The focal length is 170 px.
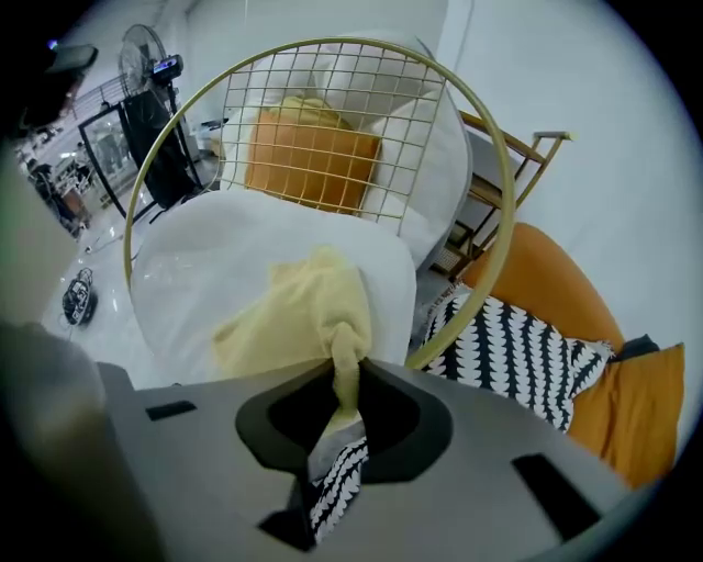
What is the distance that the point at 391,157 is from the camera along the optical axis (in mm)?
330

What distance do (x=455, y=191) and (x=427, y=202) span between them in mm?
64

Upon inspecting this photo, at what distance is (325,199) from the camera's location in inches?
17.13

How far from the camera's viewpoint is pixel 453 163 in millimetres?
257

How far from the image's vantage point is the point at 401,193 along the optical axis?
0.355 meters

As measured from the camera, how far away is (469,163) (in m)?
0.243

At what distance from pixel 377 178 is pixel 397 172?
0.061 metres

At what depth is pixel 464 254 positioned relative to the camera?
73.9 cm

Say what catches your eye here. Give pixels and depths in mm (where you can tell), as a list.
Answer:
- white seat [210, 254]
- striped cushion [516, 341]
- yellow cloth [291, 313]
- chair [437, 176]: 289 mm

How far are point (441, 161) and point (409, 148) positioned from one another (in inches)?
2.95

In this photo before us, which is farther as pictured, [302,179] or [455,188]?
[302,179]

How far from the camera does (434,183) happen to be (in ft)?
0.991

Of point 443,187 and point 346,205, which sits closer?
point 443,187

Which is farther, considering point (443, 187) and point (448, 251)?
point (448, 251)

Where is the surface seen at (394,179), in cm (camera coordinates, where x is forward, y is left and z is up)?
(35.6, -10.2, 23.6)

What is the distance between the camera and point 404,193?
1.169 ft

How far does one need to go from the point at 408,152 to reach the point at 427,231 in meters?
0.184

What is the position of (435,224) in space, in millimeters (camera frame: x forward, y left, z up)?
(348, -192, 123)
